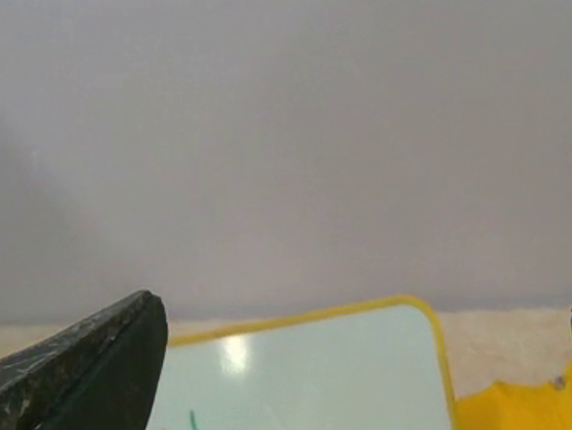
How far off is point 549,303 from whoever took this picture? Point 549,303 sits about 77 centimetres away.
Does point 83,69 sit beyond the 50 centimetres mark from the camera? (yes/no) Yes.
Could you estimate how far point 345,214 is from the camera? Maybe 78 centimetres.
